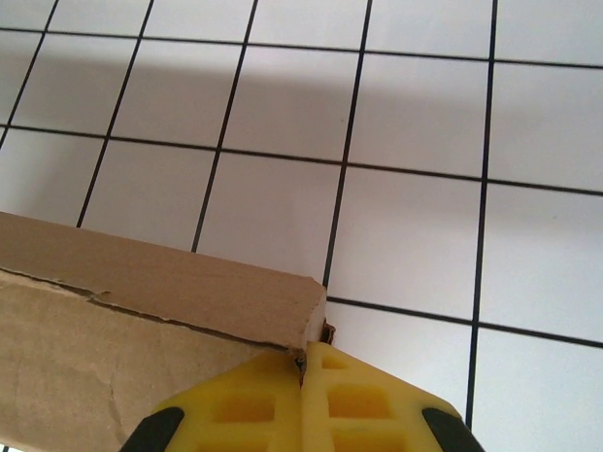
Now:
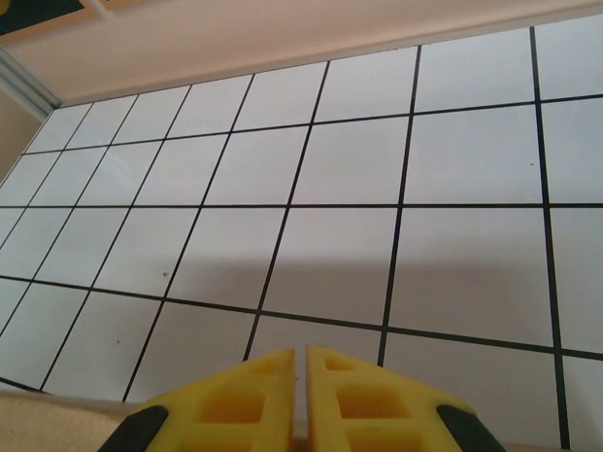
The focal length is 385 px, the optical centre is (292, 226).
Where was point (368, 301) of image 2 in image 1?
[176, 247]
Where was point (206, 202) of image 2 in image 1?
[14, 122]
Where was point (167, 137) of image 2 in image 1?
out of view
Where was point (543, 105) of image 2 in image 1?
[365, 56]
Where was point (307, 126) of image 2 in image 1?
[135, 40]
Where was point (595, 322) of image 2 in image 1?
[355, 274]
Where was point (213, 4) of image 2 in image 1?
out of view
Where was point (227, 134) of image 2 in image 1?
[41, 34]
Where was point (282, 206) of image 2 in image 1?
[100, 137]
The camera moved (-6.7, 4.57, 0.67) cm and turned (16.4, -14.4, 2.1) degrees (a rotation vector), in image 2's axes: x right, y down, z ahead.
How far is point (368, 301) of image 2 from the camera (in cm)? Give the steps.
Match in image 1: (176, 247)
Lens distortion: small
With the camera's turn undone = (176, 247) rotated by (-16.4, 14.4, -2.1) degrees = (276, 362)
Parallax in x = 276 − 368 = -92 px
Pixels from centre = 276 − 292 = -16 px
Depth = (focal length × move right − pixels from centre × move ahead) / parallax = (385 × (-6.7) − (-16) × 0.67) / (-92) = (-2579.5 − (-10.72)) / (-92) = -2568.78 / (-92) = 27.9 cm
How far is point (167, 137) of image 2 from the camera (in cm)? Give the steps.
Match in image 1: out of view, so can't triangulate
Depth by eye ≈ 47.9 cm
